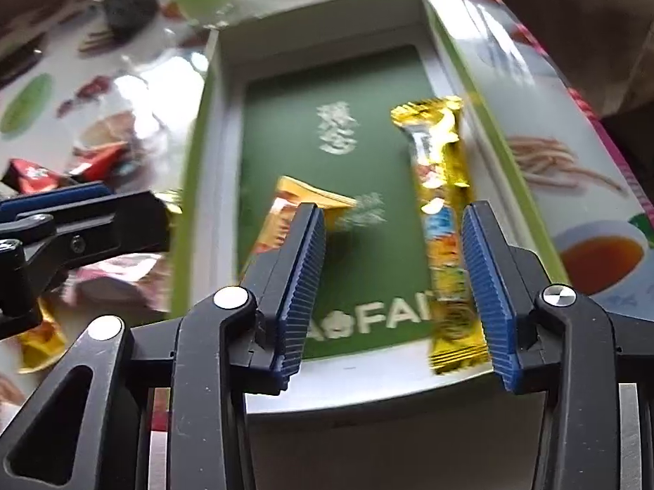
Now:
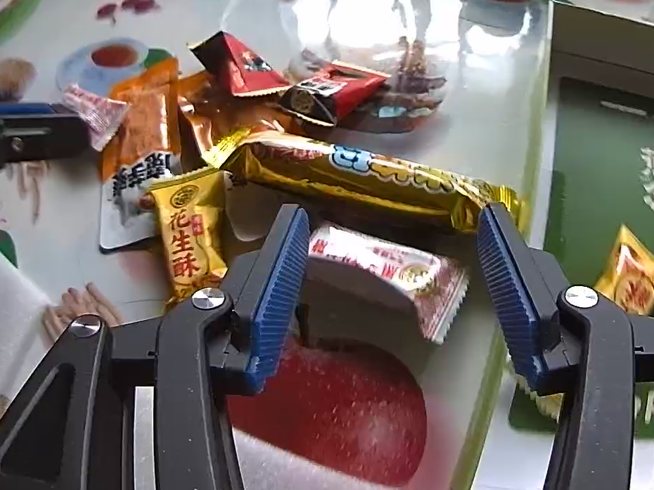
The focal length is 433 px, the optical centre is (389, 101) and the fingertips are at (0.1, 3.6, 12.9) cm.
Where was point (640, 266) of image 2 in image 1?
[297, 203]
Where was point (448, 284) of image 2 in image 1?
[165, 270]
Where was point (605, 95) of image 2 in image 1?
[286, 79]
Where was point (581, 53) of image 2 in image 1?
[264, 55]
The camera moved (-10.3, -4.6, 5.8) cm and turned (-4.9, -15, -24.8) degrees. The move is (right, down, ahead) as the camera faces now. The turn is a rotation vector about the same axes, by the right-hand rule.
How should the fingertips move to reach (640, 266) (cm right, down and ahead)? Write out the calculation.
Match in image 1: (297, 203)
Lens distortion: too large to triangulate
Estimated depth ~ 14.0 cm
Right of the camera ~ 9.9 cm
Down from the camera ~ 6.5 cm
Offset = (right, down, depth) - fingertips = (9.9, 6.5, 14.0) - (0.1, 3.6, 12.9) = (9.8, 2.9, 1.1) cm
Between the fingers? no
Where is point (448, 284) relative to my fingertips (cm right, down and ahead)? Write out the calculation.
Match in image 1: (165, 270)
Lens distortion: too large to triangulate
Estimated depth ~ 15.1 cm
Right of the camera ~ 2.2 cm
Down from the camera ~ 6.8 cm
Offset = (right, down, depth) - fingertips = (2.2, 6.8, 15.1) - (0.1, 3.6, 12.9) = (2.1, 3.2, 2.2) cm
Between the fingers? no
